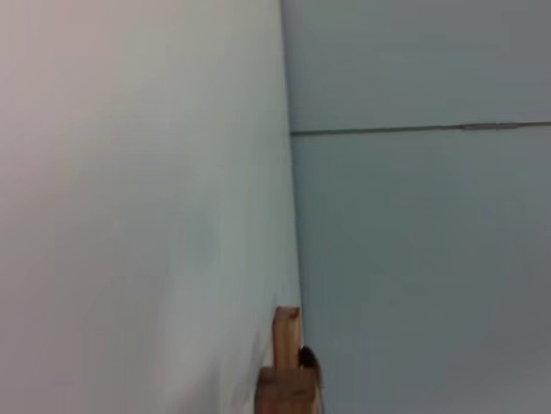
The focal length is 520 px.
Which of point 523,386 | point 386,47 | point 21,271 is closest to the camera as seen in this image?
point 21,271

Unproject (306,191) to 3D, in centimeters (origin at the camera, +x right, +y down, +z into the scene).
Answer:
(3.6, -1.7, 51.1)

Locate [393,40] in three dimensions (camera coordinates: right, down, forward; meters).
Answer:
(0.110, -0.149, 0.467)

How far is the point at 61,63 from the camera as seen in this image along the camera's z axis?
4.23 inches

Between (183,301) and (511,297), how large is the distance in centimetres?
43.0

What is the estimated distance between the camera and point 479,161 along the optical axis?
1.552 ft

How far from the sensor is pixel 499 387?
566 mm

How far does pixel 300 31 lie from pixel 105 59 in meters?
0.382

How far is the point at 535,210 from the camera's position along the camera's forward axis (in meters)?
0.477

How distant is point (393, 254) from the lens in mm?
515

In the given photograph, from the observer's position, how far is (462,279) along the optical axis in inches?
20.22

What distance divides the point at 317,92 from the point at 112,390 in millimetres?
410

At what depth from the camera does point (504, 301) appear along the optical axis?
51.7 cm

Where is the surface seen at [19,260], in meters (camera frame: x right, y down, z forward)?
(-0.043, 0.009, 0.091)

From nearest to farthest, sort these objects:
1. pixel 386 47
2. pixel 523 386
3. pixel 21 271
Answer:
pixel 21 271
pixel 386 47
pixel 523 386

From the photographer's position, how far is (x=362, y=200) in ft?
1.649

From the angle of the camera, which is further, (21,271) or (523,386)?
(523,386)

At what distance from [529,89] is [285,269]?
0.862 feet

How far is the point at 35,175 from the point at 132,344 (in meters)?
0.056

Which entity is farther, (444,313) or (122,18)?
(444,313)

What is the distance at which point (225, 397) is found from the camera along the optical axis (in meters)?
0.229

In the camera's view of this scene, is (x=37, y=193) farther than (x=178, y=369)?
No

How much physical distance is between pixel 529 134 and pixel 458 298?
6.71 inches
